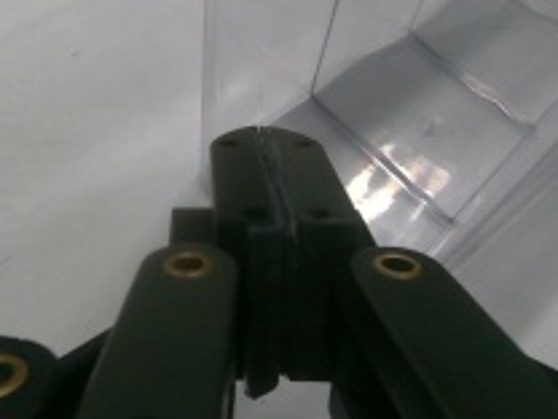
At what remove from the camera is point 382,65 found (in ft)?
0.587

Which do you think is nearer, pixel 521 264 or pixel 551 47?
pixel 521 264

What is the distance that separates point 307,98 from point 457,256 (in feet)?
0.201

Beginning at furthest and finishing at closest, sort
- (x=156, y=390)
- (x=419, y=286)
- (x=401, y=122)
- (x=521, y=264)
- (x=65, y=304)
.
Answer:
(x=401, y=122)
(x=521, y=264)
(x=65, y=304)
(x=419, y=286)
(x=156, y=390)

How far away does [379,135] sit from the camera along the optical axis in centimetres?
16.6

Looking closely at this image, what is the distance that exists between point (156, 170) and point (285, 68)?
5.1cm

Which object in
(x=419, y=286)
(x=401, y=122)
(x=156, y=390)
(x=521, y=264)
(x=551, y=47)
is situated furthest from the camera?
(x=551, y=47)

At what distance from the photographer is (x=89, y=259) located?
0.435ft

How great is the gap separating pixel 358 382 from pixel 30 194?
9.7 cm

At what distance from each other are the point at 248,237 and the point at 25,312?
0.065 m

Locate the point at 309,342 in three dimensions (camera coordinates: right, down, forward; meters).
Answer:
(0.005, 0.021, 0.091)

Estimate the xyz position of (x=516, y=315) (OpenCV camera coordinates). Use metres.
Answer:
(0.055, 0.025, 0.140)

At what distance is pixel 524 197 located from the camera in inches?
6.21

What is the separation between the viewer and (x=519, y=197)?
6.20 inches

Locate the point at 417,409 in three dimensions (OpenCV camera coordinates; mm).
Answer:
(15, 22, 64)

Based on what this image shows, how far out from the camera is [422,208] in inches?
6.03

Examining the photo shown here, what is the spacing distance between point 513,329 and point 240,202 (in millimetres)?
79

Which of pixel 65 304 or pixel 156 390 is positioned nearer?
pixel 156 390

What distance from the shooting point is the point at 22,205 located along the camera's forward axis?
0.138m

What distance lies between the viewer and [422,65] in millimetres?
180

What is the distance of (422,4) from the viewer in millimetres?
191

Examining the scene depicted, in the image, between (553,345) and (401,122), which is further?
(401,122)

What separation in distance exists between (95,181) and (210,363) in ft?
0.306
